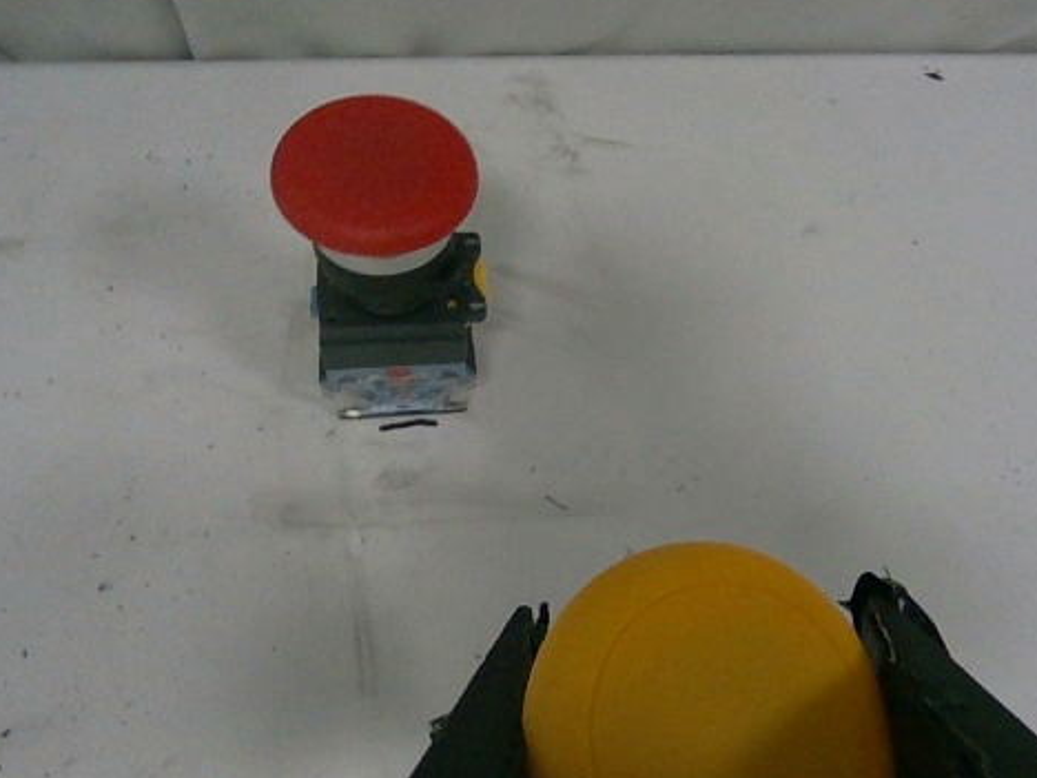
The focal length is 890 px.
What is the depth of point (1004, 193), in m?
0.29
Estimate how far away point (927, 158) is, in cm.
29.7
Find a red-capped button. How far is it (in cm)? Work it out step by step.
Location: (373, 171)
Opposite edges: (271, 177), (477, 177)
Apparent size = 477 − 271 = 206 px
True size ≈ 3.8 cm
Depth = focal length × true size / apparent size = 890 × 3.8 / 206 = 16.4 cm
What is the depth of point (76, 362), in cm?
22.1
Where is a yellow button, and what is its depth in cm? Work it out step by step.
Location: (707, 721)
Opposite edges: (528, 742), (887, 742)
Apparent size = 887 − 528 = 359 px
True size ≈ 3.4 cm
Depth = focal length × true size / apparent size = 890 × 3.4 / 359 = 8.4 cm
